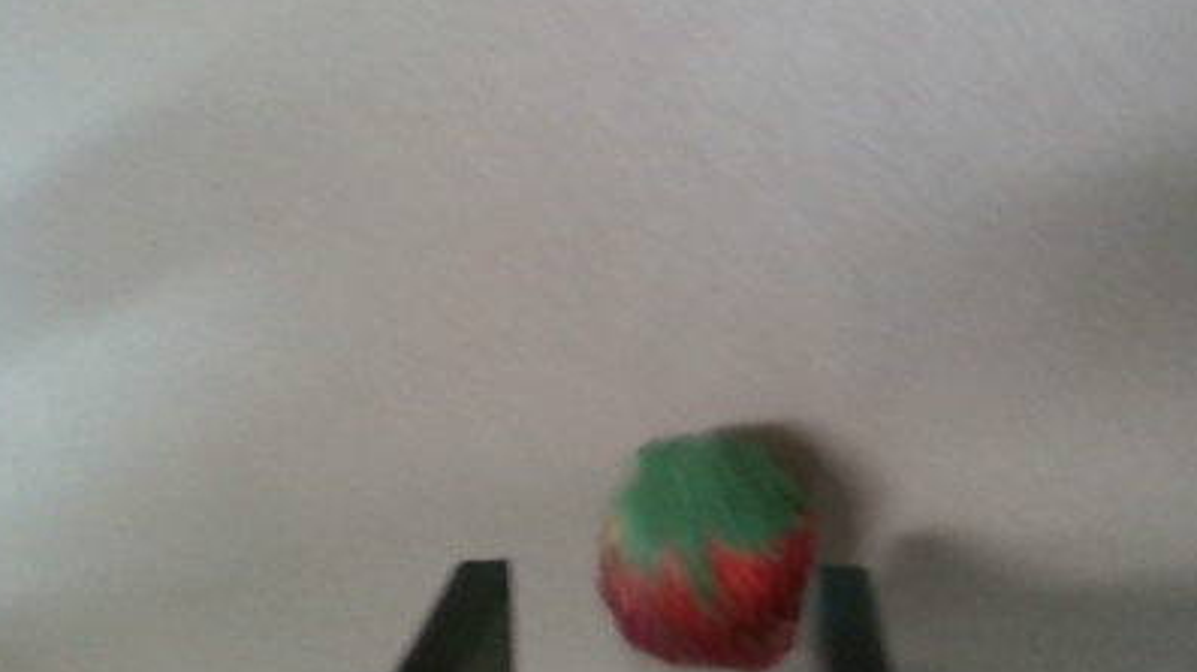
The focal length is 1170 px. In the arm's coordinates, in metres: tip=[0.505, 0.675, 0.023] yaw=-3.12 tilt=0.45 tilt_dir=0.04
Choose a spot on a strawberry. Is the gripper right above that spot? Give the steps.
Strawberry: pixel (707, 540)
Going straight down, the gripper lands at: (666, 631)
Offset right in the image ≈ 0.005 m
Offset up in the image ≈ 0.013 m
Image right, in the arm's axes = (cos(yaw), sin(yaw)) = (cos(-3.12), sin(-3.12)) = (-1.000, -0.022)
Image up, in the arm's axes = (-sin(yaw), cos(yaw)) = (0.022, -1.000)
Move = offset right × image right + offset up × image up = 0.005 × (-1.000, -0.022) + 0.013 × (0.022, -1.000) = (-0.005, -0.013) m
New position = tip + move = (0.505, 0.675) + (-0.005, -0.013) = (0.500, 0.662) m
Length of the move = √((-0.005)² + (-0.013)²) = 0.014 m
Lined up (within 0.02 m)? 0.014 < 0.02, so yes
